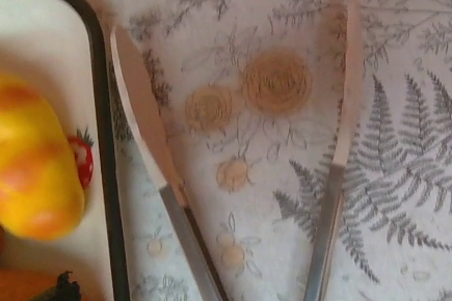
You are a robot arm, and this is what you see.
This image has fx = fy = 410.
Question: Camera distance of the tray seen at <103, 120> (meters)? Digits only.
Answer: 0.214

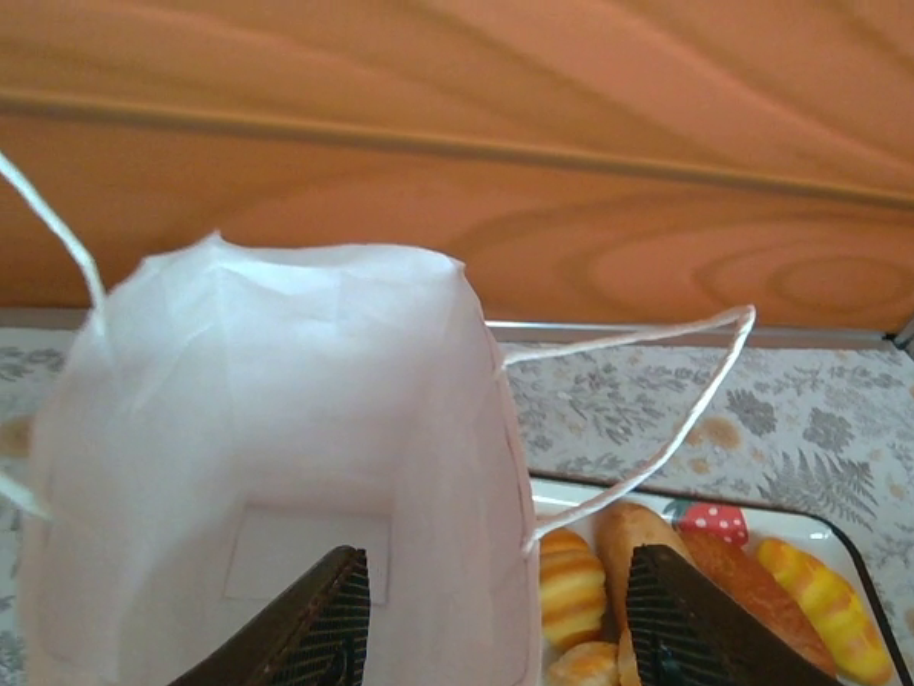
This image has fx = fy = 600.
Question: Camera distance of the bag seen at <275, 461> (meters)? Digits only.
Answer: 0.407

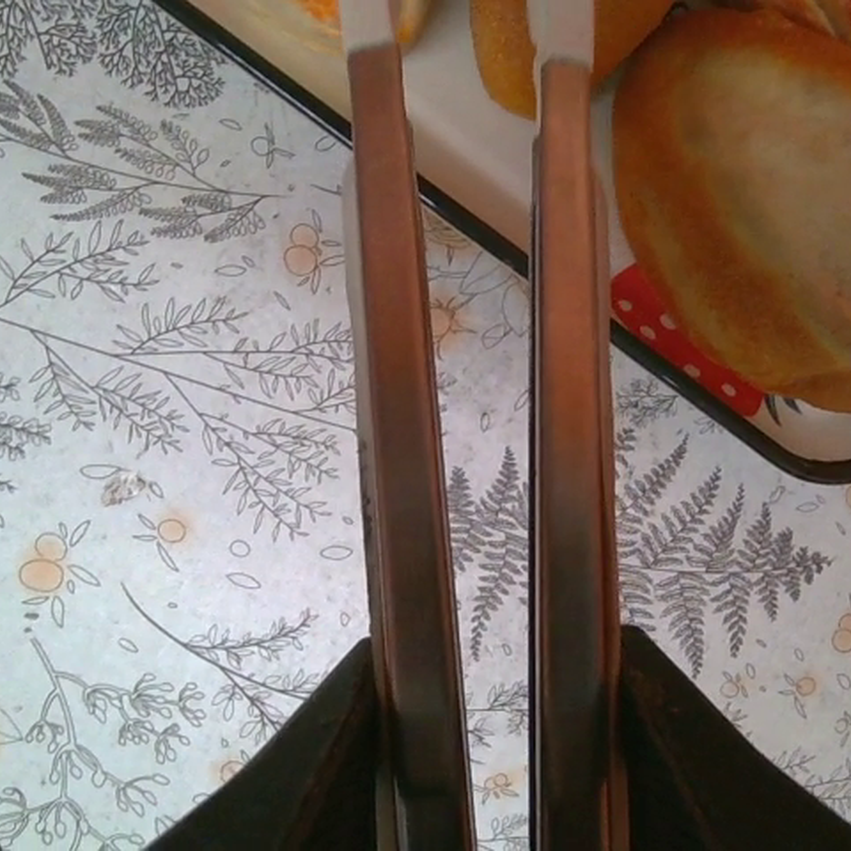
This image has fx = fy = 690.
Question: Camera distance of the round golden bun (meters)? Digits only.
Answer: 0.185

